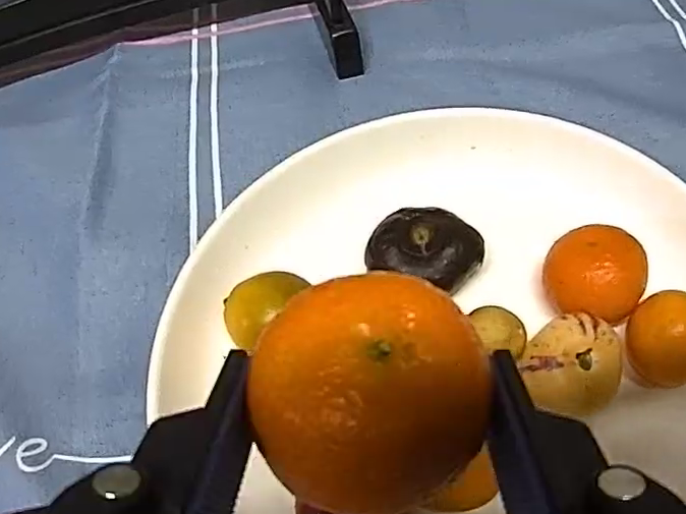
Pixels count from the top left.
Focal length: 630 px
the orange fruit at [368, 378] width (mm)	43
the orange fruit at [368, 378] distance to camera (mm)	96
